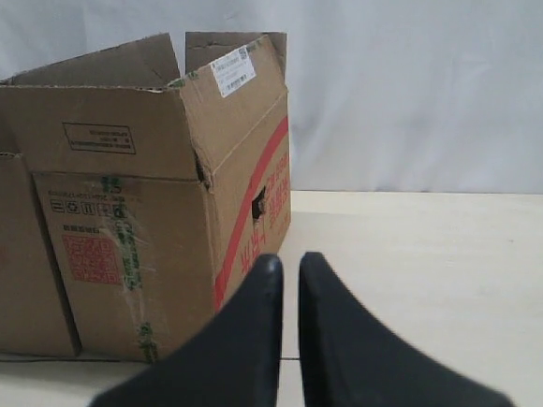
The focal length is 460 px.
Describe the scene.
Brown cardboard with printed markings, a red stripe and a white label stands on the left of a pale surface. The rest of the surface is mostly empty, with a plain whitish backdrop behind it. Two dark, blurry gripper fingers reach in from the bottom.

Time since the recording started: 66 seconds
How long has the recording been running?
66 seconds

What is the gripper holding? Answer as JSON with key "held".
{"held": null}

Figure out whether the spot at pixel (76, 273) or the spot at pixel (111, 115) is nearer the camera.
the spot at pixel (111, 115)

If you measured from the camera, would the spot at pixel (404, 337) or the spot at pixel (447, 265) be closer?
The spot at pixel (404, 337) is the nearer one.

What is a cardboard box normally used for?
It is normally used for packing, storing or shipping goods.

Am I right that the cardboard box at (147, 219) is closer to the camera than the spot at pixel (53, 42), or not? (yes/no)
yes

